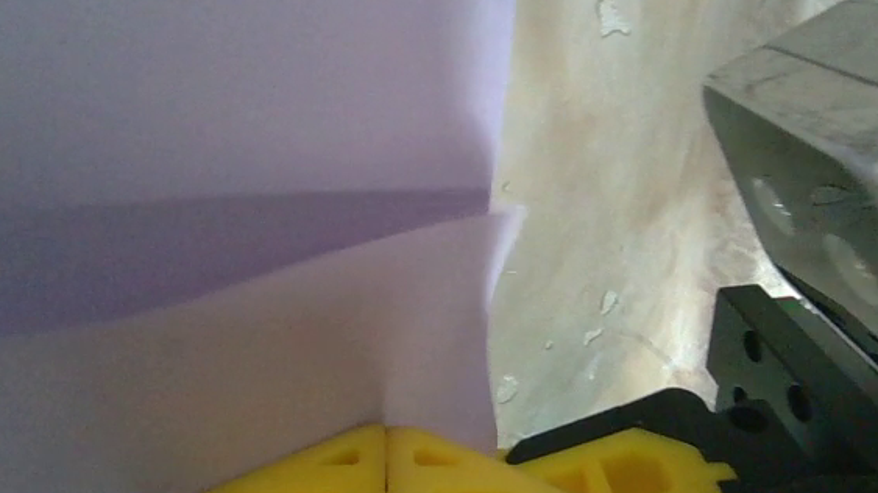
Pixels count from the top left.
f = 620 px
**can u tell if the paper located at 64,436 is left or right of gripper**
Left.

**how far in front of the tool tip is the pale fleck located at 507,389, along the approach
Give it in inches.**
1.3 inches.

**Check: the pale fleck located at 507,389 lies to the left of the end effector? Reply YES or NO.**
NO.

